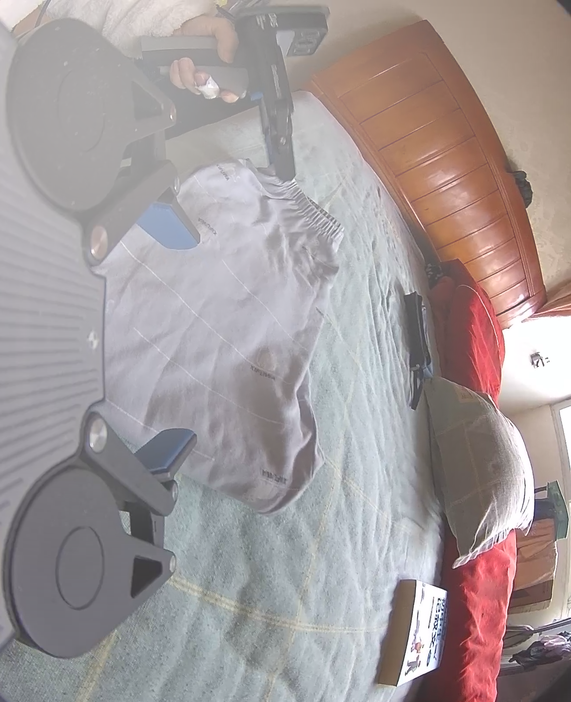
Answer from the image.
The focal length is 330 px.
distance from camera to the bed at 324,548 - 252 millimetres
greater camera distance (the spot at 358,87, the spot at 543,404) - the spot at 543,404
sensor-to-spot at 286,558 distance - 215 millimetres
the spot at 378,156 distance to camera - 1034 millimetres
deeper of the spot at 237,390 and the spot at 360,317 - the spot at 360,317
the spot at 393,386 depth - 513 millimetres
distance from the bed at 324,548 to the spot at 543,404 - 2666 millimetres
